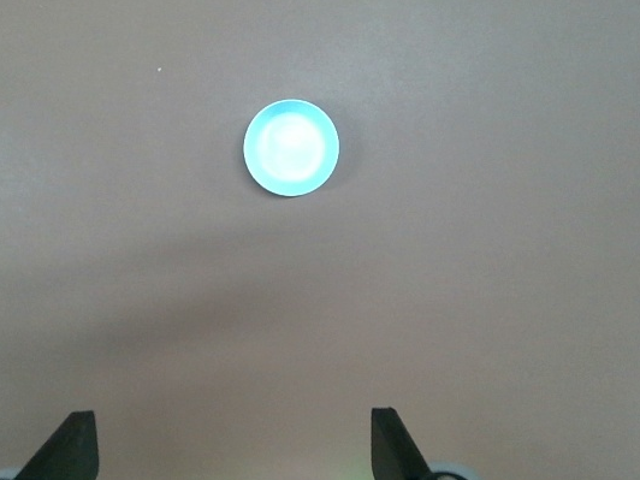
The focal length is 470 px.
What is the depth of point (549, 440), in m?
0.701
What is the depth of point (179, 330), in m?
0.687
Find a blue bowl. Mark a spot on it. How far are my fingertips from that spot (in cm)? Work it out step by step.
Where the fingertips would meet: pixel (234, 416), depth ≈ 16.4 cm
Blue bowl: pixel (290, 142), depth ≈ 61.8 cm
Forward = object depth - fingertip depth = 61.8 - 16.4 = 45.4 cm
Right of the fingertips ≈ 4.4 cm
Down from the fingertips ≈ -19.9 cm
Distance = sqrt(forward^2 + right^2 + down^2) = sqrt(45.4^2 + 4.4^2 + (-19.9)^2) = 49.8 cm
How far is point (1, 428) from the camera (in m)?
0.736
